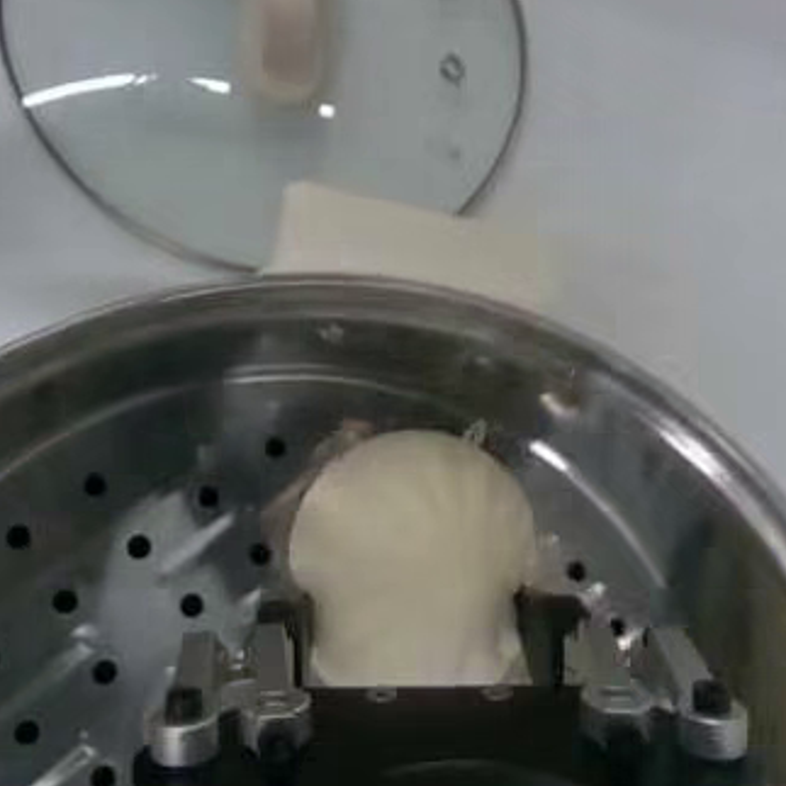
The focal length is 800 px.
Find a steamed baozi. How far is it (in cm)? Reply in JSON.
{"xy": [410, 548], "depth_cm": 23.1}
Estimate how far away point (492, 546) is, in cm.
23.4
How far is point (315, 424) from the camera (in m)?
0.254
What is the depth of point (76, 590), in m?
0.230
